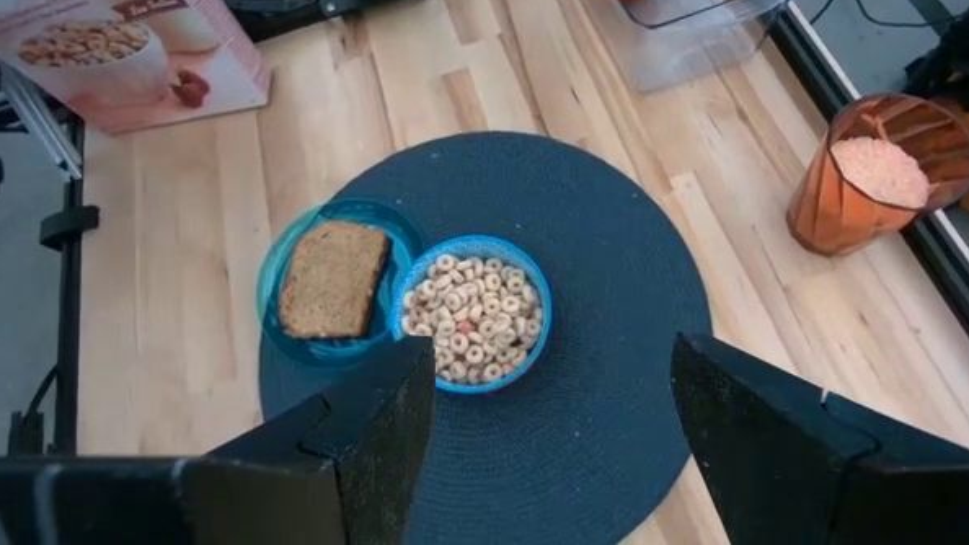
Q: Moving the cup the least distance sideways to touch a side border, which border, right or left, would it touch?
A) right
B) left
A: A
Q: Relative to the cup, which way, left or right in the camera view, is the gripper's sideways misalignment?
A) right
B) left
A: B
